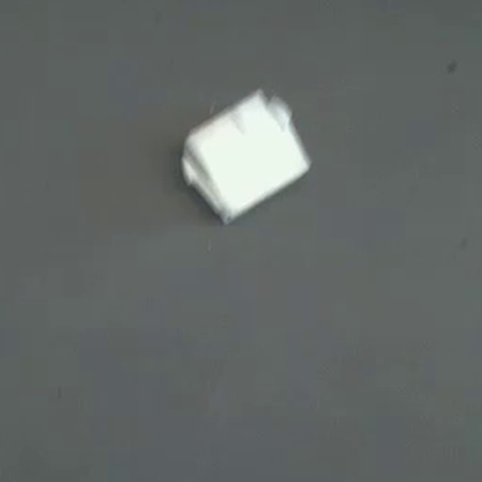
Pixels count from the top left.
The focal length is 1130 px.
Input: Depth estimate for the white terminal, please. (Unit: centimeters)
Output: 29.6 cm
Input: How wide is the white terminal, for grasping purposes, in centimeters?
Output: 3.0 cm
